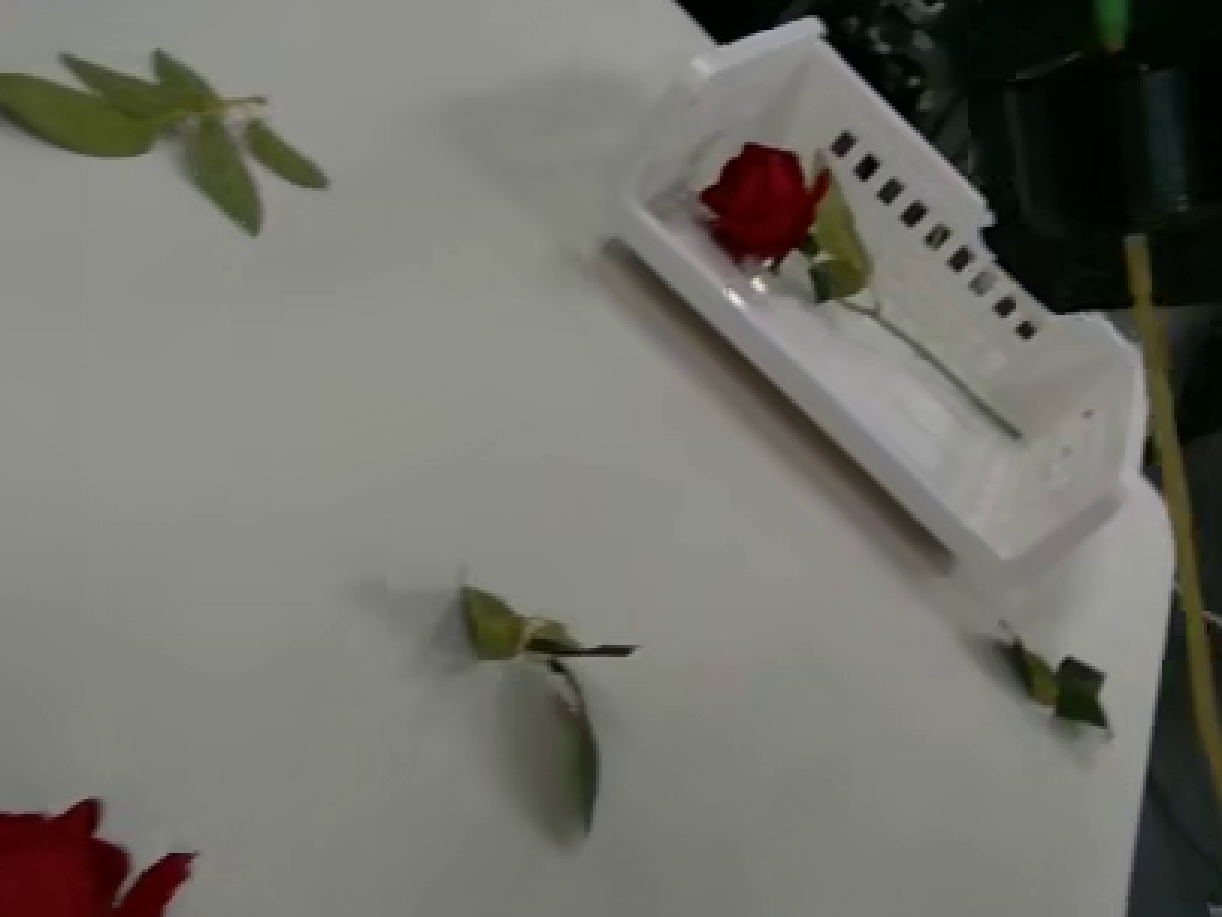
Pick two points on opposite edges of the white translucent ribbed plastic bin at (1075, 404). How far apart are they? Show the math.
Actual span ≈ 36.4 cm
Opposite edges: (672, 83), (1102, 521)
Span in pixels = √((1102 - 672)² + (521 - 83)²) = 614 px
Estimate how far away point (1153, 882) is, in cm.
206.1
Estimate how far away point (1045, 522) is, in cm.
74.6
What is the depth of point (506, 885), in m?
0.424
